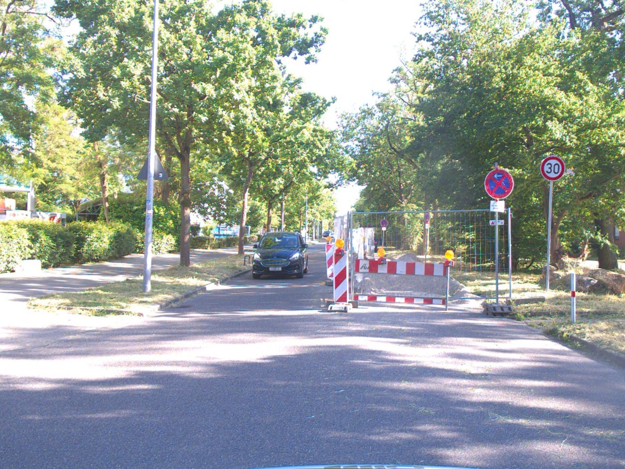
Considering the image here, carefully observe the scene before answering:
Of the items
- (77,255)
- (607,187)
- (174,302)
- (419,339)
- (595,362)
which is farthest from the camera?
(77,255)

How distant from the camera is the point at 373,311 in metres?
12.9

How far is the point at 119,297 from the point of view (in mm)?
14850

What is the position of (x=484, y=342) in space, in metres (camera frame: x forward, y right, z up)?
(9.32, 2.58, -1.54)

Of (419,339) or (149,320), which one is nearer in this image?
(419,339)

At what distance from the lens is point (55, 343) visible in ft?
32.0

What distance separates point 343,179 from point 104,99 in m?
28.1

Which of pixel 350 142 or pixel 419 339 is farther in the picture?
pixel 350 142

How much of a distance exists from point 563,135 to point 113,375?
1613 centimetres

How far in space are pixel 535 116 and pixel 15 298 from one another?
15.0 meters

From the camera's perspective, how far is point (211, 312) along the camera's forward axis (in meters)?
13.4

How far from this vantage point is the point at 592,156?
2234cm

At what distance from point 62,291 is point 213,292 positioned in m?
3.94

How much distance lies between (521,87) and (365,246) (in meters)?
23.1

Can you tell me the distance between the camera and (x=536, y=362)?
7.80 metres

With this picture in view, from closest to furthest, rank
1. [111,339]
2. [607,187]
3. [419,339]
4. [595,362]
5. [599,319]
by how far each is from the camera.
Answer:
[595,362], [419,339], [111,339], [599,319], [607,187]

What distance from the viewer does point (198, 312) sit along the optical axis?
13.3 m

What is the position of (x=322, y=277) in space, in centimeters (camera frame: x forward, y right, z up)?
(2339, 38, -150)

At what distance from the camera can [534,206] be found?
24929 millimetres

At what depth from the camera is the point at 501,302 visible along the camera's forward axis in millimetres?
13633

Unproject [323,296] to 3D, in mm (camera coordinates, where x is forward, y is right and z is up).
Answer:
(16063, 291, -1508)

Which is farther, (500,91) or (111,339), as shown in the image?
(500,91)

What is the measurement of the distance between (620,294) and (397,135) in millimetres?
32189
